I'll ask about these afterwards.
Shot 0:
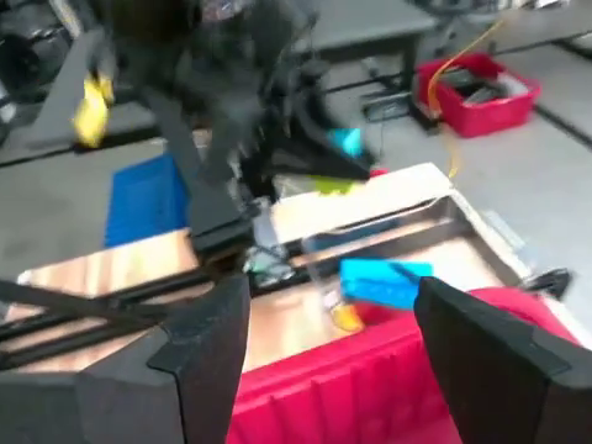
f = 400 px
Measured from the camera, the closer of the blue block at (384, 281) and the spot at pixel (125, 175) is the blue block at (384, 281).
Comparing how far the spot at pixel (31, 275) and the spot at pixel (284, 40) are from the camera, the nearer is the spot at pixel (284, 40).
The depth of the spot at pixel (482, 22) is 2.94m.
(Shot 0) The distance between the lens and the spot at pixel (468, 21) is 2.91m.
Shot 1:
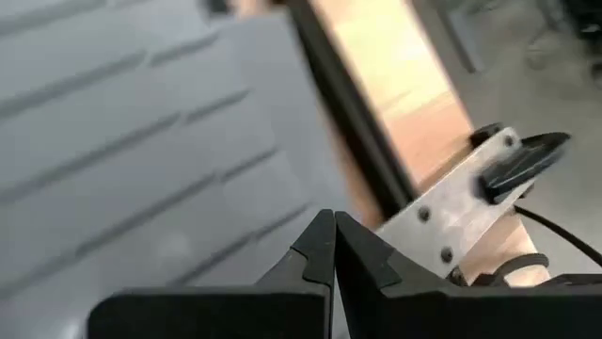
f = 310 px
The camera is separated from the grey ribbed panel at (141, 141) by 0.15m.
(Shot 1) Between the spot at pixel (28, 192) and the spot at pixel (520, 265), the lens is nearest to the spot at pixel (28, 192).
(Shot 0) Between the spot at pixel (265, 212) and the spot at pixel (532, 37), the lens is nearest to the spot at pixel (265, 212).
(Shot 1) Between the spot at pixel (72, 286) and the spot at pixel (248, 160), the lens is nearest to the spot at pixel (72, 286).
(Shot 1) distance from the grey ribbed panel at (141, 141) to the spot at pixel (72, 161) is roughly 0.03m
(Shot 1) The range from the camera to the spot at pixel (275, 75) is 0.19m.
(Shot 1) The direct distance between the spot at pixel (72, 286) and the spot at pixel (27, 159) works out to 0.06m.
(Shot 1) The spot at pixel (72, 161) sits 0.14m from the camera.
